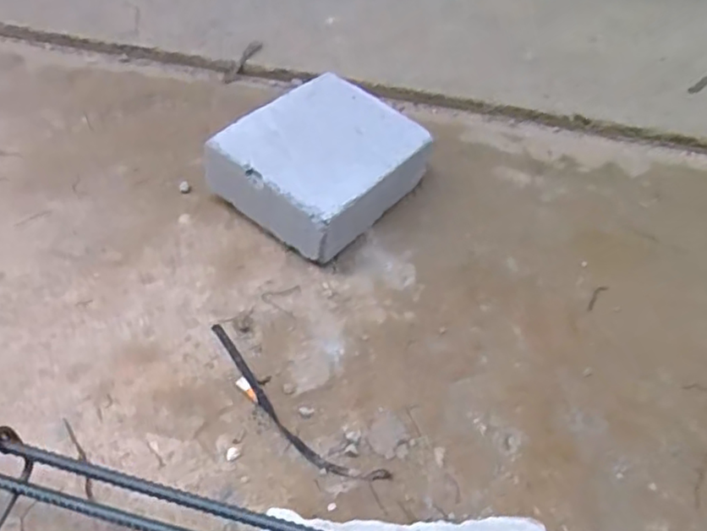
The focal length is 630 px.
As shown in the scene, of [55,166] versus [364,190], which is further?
[55,166]

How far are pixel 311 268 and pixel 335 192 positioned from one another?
0.090 meters

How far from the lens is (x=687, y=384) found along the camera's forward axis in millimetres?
622

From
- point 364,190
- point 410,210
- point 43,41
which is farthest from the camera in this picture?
point 43,41

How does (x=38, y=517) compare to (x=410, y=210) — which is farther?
(x=410, y=210)

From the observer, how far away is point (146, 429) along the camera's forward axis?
56.5 centimetres

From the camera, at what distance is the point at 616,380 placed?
0.619 meters

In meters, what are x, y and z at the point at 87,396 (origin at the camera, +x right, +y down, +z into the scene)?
(-0.245, 0.120, 0.583)

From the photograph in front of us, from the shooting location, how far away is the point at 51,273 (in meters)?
0.667

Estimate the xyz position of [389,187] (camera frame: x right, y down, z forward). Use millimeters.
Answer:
(40, -87, 703)

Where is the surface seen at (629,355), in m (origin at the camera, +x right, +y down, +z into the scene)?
(0.277, 0.090, 0.637)

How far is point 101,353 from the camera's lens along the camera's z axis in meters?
0.612

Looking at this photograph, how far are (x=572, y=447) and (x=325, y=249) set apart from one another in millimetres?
301

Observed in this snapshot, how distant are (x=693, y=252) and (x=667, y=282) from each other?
0.224 ft

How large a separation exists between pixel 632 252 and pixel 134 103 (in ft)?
2.140

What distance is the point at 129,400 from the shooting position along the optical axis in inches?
22.95

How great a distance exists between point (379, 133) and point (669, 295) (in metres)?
0.364

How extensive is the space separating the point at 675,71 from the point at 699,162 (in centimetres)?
19.0

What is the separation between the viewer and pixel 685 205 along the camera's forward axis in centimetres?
78.3

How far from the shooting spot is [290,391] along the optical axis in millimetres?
598

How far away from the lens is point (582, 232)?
74.4 cm

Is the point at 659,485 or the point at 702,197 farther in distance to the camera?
the point at 702,197

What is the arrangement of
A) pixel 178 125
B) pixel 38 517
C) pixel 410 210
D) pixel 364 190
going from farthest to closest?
pixel 178 125, pixel 410 210, pixel 364 190, pixel 38 517
